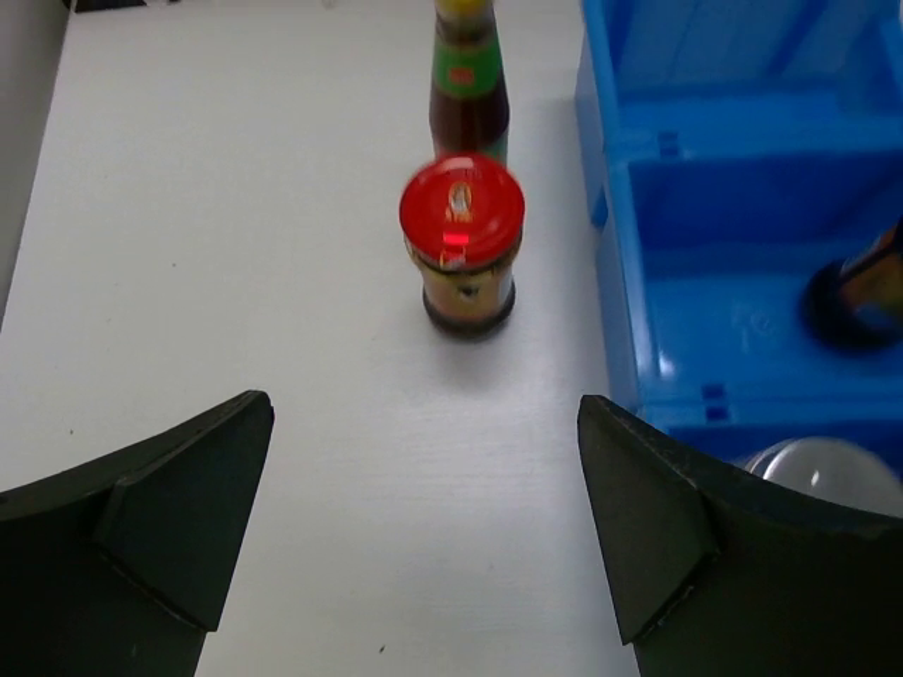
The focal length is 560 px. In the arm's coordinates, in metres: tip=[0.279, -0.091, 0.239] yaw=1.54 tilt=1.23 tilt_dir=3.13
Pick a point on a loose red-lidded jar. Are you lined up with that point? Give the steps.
Loose red-lidded jar: at (462, 247)
Spot straight below the gripper: (455, 489)
Gap right in the picture ≈ 0.009 m
Gap up in the picture ≈ 0.105 m
Picture right, in the arm's axes = (cos(yaw), sin(yaw)) = (cos(1.54), sin(1.54)) = (0.031, 1.000)
Picture up, in the arm's axes = (-sin(yaw), cos(yaw)) = (-1.000, 0.031)
Move = gap right · picture right + gap up · picture up = 0.009 · (0.031, 1.000) + 0.105 · (-1.000, 0.031) = (-0.105, 0.012) m
Goal = tip + move = (0.279, -0.091) + (-0.105, 0.012) = (0.174, -0.079) m
Length of the move = √((-0.105)² + 0.012²) = 0.106 m
Lined up (within 0.02 m)? 0.106 ≥ 0.02, so no
